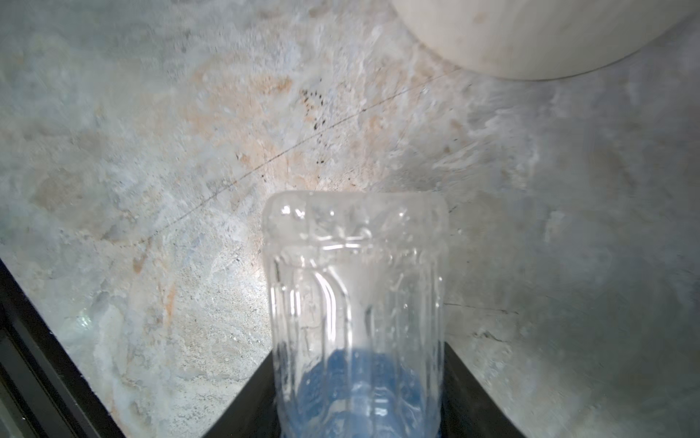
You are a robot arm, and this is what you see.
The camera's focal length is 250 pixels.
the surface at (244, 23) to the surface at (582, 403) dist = 34.6 centimeters
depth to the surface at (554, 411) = 14.9 centimeters
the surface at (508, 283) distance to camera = 15.8 centimeters
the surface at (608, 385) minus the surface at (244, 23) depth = -5.8 centimeters
